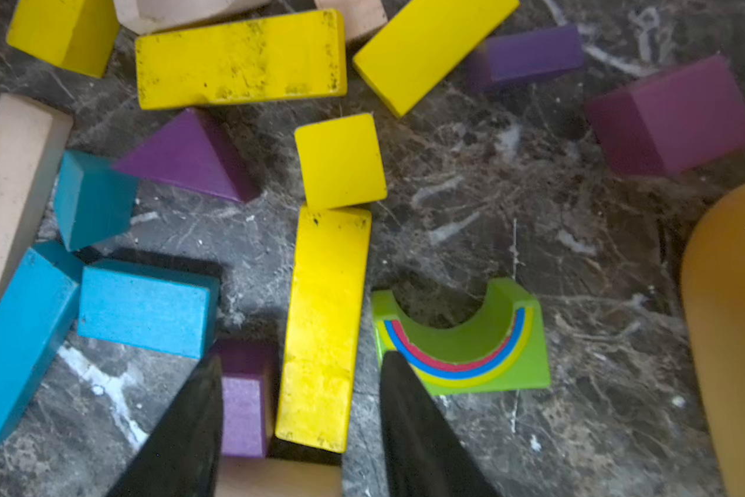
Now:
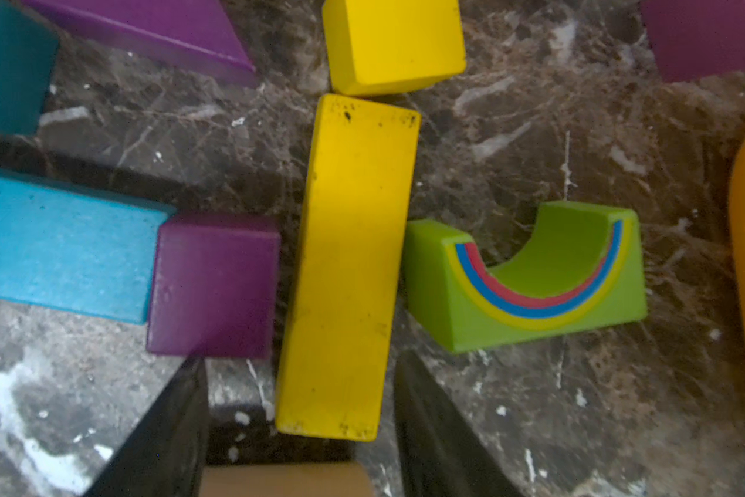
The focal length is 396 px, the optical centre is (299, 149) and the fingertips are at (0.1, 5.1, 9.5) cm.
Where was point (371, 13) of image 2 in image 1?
[316, 162]
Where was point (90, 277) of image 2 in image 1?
[167, 330]
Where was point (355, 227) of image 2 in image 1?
[325, 300]
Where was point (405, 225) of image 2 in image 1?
[361, 299]
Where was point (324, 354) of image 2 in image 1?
[304, 387]
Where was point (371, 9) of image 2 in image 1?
[316, 159]
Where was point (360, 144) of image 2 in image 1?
[326, 241]
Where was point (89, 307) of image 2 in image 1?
[168, 348]
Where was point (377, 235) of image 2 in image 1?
[340, 305]
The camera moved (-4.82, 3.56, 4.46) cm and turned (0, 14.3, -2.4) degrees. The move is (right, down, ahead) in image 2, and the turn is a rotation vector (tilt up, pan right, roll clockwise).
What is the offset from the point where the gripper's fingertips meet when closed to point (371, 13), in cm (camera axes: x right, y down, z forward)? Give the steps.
Match in image 1: (316, 162)
Lens distortion: small
Corrected for the turn = (316, 162) rotated by (0, -14.3, 2.4) degrees = (215, 161)
Shift in x = 215 − 371 = -156 px
Pixels from centre = 215 − 299 = -84 px
Depth = (focal length × move right − pixels from centre × move ahead) / shift = (396 × (-4.82) − (-84) × 4.46) / (-156) = (-1908.72 − (-374.64)) / (-156) = -1534.08 / (-156) = 9.8 cm
Right of the camera ≈ 1.8 cm
Down from the camera ≈ -3.2 cm
From the fingertips = (right, down, depth) − fingertips = (1.8, -3.2, 9.8) − (0.1, 5.1, 9.5) = (1.7, -8.3, 0.3) cm
Between the fingers? no
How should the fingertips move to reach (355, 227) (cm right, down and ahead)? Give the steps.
Match in image 1: (325, 300)
Lens distortion: small
Corrected for the turn = (325, 300) rotated by (0, -14.3, 2.4) degrees = (219, 301)
Shift in x = 219 − 355 = -136 px
Pixels from centre = 219 − 299 = -80 px
Depth = (focal length × move right − pixels from centre × move ahead) / shift = (396 × (-4.82) − (-80) × 4.46) / (-136) = (-1908.72 − (-356.8)) / (-136) = -1551.92 / (-136) = 11.4 cm
Right of the camera = (x − centre x) × depth / focal length = (355 − 299) × 11.4 / 396 = 1.6 cm
Down from the camera = (y − centre y) × depth / focal length = (227 − 149) × 11.4 / 396 = 2.2 cm
From the fingertips = (right, down, depth) − fingertips = (1.6, 2.2, 11.4) − (0.1, 5.1, 9.5) = (1.5, -2.9, 1.9) cm
Between the fingers? no
